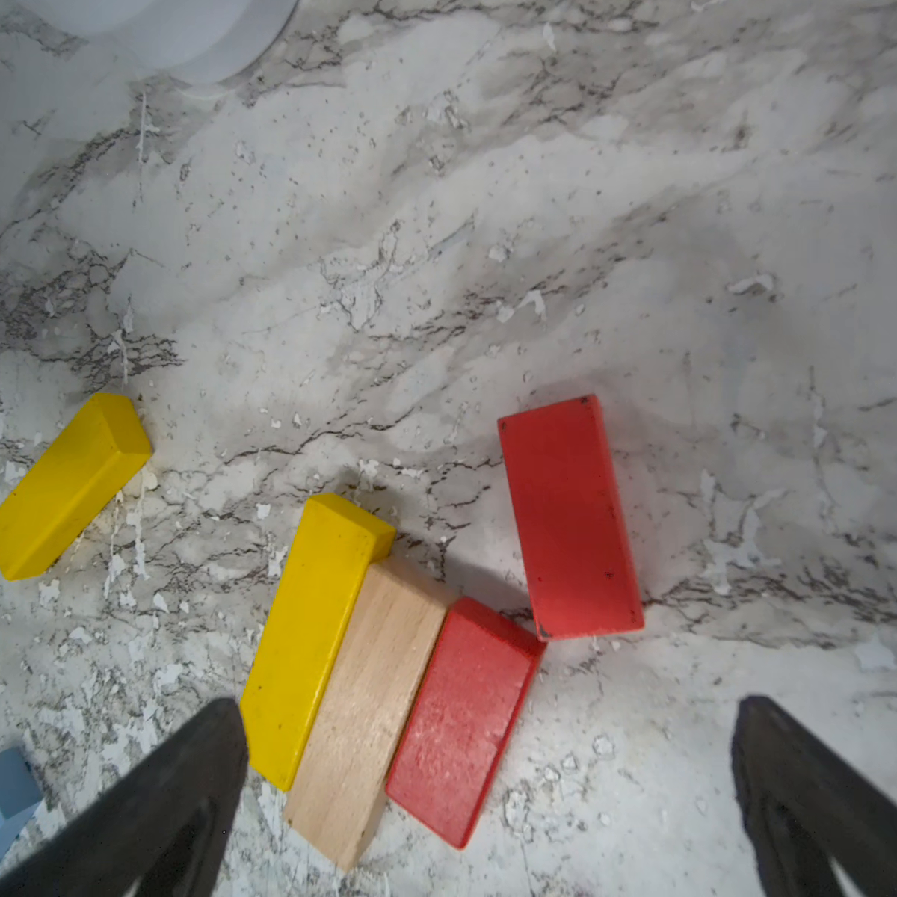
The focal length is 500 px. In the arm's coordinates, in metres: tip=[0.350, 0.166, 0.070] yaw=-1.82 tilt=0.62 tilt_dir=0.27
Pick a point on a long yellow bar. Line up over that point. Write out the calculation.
Long yellow bar: at (344, 540)
Where the gripper would land: (538, 646)
Gap right in the image ≈ -0.064 m
Gap up in the image ≈ 0.026 m
Image right, in the arm's axes = (cos(yaw), sin(yaw)) = (cos(-1.82), sin(-1.82)) = (-0.247, -0.969)
Image up, in the arm's axes = (-sin(yaw), cos(yaw)) = (0.969, -0.247)
Move = gap right * image right + gap up * image up = -0.064 * (-0.247, -0.969) + 0.026 * (0.969, -0.247) = (0.041, 0.056) m
New position = tip + move = (0.350, 0.166) + (0.041, 0.056) = (0.391, 0.222) m
Length of the move = sqrt(0.041^2 + 0.056^2) = 0.069 m
Already lined up (within 0.02 m)? 0.069 >= 0.02, so no
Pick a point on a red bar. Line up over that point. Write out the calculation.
Red bar: at (584, 587)
Where the gripper would land: (538, 646)
Gap right in the image ≈ 0.013 m
Gap up in the image ≈ 0.017 m
Image right, in the arm's axes = (cos(yaw), sin(yaw)) = (cos(-1.82), sin(-1.82)) = (-0.247, -0.969)
Image up, in the arm's axes = (-sin(yaw), cos(yaw)) = (0.969, -0.247)
Move = gap right * image right + gap up * image up = 0.013 * (-0.247, -0.969) + 0.017 * (0.969, -0.247) = (0.013, -0.017) m
New position = tip + move = (0.350, 0.166) + (0.013, -0.017) = (0.363, 0.149) m
Length of the move = sqrt(0.013^2 + (-0.017)^2) = 0.021 m
Already lined up (within 0.02 m)? 0.021 >= 0.02, so no
